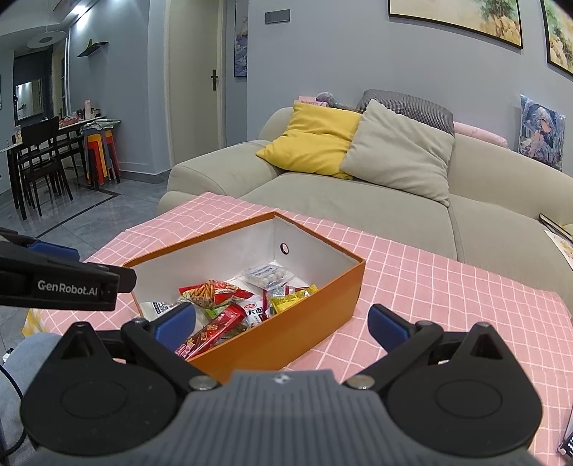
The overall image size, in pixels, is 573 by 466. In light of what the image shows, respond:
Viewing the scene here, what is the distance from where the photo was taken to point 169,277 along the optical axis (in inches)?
15.86

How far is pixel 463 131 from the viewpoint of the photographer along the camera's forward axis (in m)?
1.024

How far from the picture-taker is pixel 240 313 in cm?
34.9

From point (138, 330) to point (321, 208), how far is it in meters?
0.740

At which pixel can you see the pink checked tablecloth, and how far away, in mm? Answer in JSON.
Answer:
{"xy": [447, 287], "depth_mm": 474}

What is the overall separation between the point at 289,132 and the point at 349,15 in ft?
2.687

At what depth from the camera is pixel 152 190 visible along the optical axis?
203.5 centimetres

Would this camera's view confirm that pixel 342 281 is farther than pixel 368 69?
No

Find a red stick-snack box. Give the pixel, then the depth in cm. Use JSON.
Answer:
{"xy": [216, 331], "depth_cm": 32.1}

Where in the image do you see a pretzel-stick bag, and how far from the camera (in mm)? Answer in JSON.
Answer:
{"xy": [210, 292], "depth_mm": 395}

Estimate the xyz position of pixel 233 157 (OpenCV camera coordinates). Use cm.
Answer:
(-20.7, -34.5, 104.4)

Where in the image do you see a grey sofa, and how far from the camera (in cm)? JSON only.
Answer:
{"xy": [359, 200], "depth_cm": 82.8}

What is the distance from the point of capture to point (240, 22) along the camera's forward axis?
210.2 centimetres

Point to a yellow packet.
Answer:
(291,298)

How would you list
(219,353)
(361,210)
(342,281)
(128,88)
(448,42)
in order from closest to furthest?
(219,353), (342,281), (361,210), (448,42), (128,88)

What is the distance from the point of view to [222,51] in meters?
2.349

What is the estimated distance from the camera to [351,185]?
93.4cm

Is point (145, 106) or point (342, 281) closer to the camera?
point (342, 281)

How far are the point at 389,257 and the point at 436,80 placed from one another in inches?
43.95

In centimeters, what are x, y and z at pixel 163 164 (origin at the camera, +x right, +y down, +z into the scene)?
(-111.8, -72.0, 224.0)

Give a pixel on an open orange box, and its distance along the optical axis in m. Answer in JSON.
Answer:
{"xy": [322, 305], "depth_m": 0.328}

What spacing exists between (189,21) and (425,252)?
2.805 meters

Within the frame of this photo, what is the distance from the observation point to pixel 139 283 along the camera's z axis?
1.210ft
